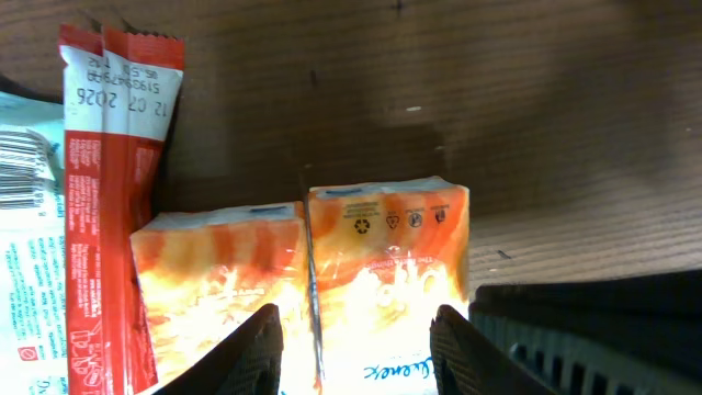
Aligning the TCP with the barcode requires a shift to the left.
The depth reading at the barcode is ten centimetres.
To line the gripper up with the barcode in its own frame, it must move four centimetres up.
